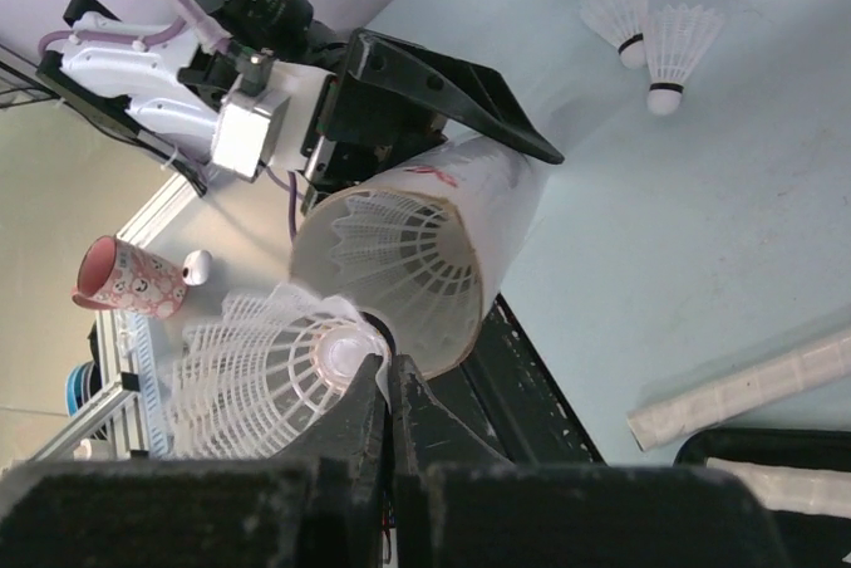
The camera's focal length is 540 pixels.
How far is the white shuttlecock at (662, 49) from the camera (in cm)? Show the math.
Real size: about 4.9 cm
Edge pixels: (645, 40), (694, 67)
Size in pixels = sqrt((694 - 645)^2 + (67 - 40)^2) = 56 px
Depth = focal length * real size / size in pixels = 540 * 4.9 / 56 = 47.2 cm
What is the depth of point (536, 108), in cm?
54.3
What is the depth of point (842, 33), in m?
0.410
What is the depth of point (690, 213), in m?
0.434
